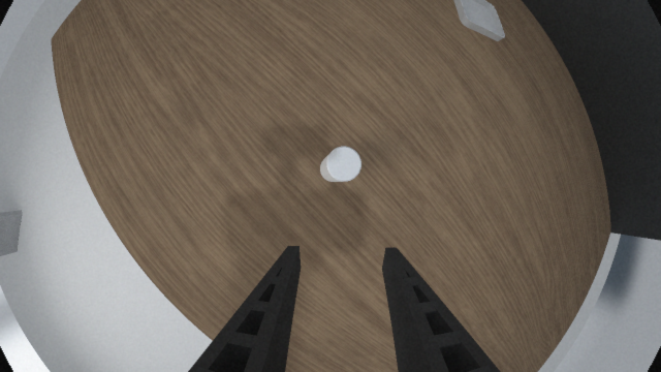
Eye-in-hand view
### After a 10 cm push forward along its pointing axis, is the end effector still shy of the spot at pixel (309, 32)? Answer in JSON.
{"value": true}

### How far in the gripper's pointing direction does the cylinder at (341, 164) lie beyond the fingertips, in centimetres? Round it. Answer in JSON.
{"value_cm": 12}

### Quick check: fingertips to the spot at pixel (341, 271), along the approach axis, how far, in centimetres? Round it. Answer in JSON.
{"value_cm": 14}

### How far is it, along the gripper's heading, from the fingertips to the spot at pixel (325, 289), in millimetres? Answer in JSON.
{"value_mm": 133}

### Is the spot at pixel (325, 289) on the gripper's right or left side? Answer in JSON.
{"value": "left"}

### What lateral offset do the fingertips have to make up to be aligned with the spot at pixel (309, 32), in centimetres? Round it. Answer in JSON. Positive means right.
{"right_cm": -4}

